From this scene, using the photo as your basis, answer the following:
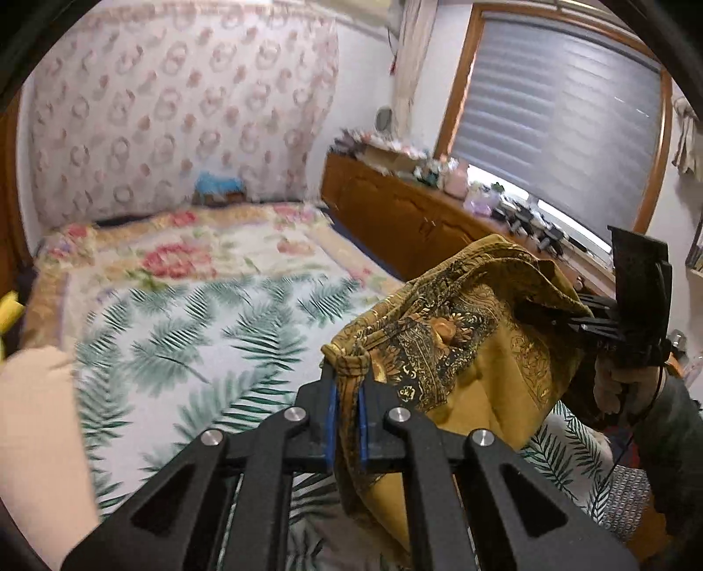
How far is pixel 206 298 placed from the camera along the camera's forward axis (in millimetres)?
612

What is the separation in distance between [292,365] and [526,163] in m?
1.743

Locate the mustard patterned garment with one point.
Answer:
(475, 351)

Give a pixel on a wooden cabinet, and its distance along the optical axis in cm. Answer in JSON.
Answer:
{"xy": [395, 215], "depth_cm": 159.5}

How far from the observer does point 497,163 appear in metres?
1.412

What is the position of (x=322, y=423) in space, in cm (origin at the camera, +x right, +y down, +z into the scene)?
(-0.8, 4.0, 7.5)

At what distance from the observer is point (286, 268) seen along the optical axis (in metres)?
0.902

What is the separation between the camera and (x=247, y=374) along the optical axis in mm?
249

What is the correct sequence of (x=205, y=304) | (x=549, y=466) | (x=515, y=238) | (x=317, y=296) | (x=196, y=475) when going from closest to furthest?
1. (x=196, y=475)
2. (x=549, y=466)
3. (x=205, y=304)
4. (x=317, y=296)
5. (x=515, y=238)

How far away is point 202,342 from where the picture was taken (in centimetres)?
48.5

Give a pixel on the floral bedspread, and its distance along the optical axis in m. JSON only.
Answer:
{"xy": [184, 254], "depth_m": 0.827}

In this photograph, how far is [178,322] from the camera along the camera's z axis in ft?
1.609

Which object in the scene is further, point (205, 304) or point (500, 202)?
point (500, 202)

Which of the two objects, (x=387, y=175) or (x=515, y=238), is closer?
(x=515, y=238)

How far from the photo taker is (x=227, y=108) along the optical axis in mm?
1341

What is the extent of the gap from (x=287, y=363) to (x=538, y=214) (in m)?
1.649

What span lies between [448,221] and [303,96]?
1345 mm

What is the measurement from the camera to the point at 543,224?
1.160m

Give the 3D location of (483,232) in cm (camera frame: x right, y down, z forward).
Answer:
(65.7, -29.0, 118.3)

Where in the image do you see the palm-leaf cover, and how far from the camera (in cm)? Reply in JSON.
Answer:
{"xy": [184, 351], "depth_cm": 24.4}

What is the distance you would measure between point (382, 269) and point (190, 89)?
1622 millimetres
